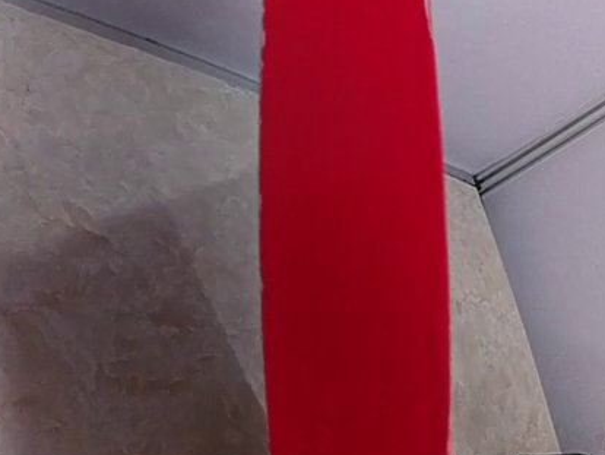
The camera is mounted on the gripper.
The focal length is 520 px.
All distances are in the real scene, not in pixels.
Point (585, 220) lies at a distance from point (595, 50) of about 285 millimetres.
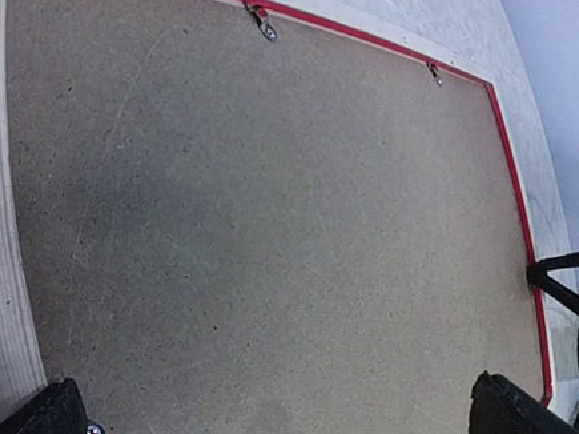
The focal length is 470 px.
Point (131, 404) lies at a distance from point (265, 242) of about 75 millimetres.
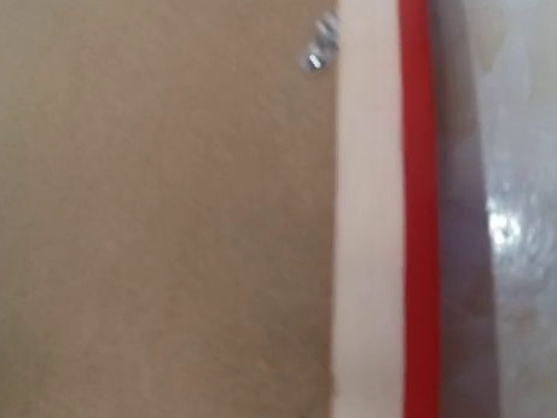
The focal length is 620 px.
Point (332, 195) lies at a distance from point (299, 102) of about 30 millimetres.
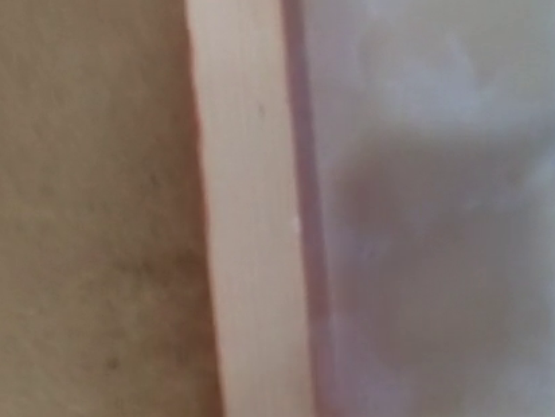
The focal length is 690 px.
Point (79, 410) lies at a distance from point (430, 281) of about 69 millimetres.
